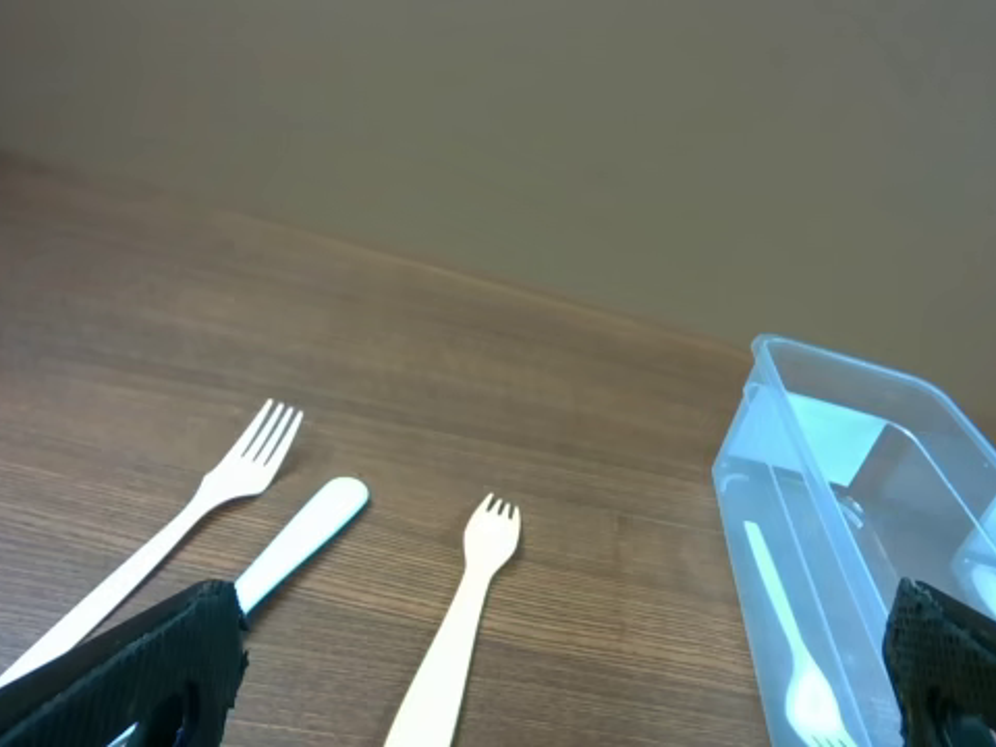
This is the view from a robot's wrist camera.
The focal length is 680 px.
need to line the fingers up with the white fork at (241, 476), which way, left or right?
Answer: Going by the photo, left.
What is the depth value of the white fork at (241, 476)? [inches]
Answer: Its depth is about 13.0 inches.
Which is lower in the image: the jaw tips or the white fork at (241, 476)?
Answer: In the image, the jaw tips appear lower than the white fork at (241, 476).
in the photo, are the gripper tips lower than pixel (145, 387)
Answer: Yes.
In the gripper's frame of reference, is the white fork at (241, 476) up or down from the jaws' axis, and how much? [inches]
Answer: Go 4.6 inches down.
